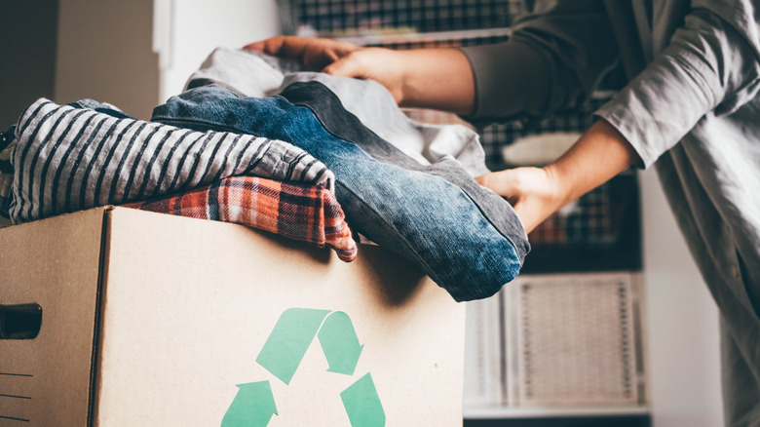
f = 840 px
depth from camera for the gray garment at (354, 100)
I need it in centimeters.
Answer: 93.7 centimeters
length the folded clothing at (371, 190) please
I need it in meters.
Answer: 0.367 meters
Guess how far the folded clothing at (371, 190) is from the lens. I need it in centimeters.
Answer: 80.7 centimeters
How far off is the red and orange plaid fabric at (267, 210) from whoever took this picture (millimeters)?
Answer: 774 millimeters
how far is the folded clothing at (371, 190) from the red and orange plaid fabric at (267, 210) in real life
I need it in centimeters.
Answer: 10.3 centimeters
